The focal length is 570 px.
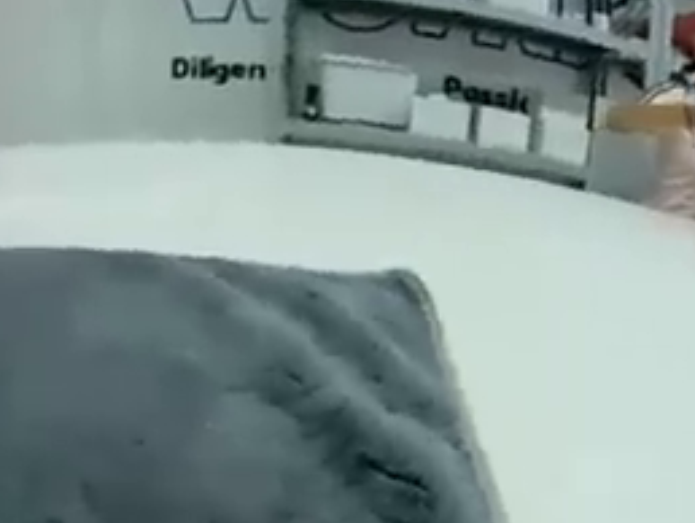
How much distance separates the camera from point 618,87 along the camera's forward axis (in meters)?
2.621

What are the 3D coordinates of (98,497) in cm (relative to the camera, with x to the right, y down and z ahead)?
(-8.0, 7.6, 16.1)

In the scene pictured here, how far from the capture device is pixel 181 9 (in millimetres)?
2545

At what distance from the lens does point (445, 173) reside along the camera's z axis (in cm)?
97.2

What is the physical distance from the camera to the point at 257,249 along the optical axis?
43.8cm

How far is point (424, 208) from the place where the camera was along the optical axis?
65.8 cm

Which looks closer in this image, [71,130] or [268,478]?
[268,478]

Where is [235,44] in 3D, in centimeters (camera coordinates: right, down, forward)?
(-48.0, -107.3, 261.3)

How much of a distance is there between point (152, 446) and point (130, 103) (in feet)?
9.202

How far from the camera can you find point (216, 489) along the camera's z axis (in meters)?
0.174

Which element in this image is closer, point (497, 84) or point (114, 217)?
point (114, 217)

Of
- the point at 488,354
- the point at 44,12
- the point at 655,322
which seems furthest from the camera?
the point at 44,12

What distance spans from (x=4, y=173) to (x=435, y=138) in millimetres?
1814

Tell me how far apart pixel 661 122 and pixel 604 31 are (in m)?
1.310

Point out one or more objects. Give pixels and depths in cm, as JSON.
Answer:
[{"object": "towel", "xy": [74, 486], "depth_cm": 16.3}]

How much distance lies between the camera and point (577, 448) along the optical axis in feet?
0.765

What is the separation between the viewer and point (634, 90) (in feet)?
8.611

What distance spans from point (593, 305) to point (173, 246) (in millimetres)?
333
